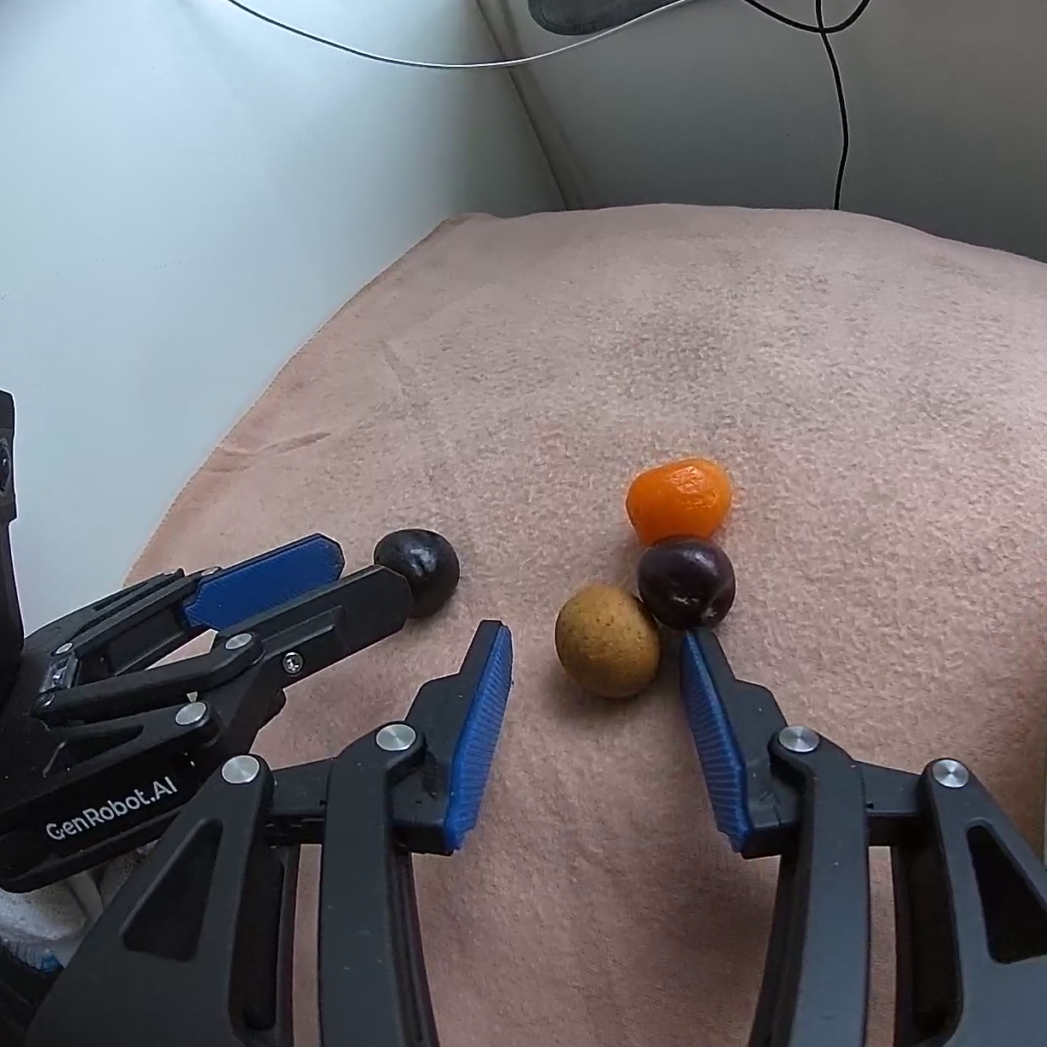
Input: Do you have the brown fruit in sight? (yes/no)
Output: Yes
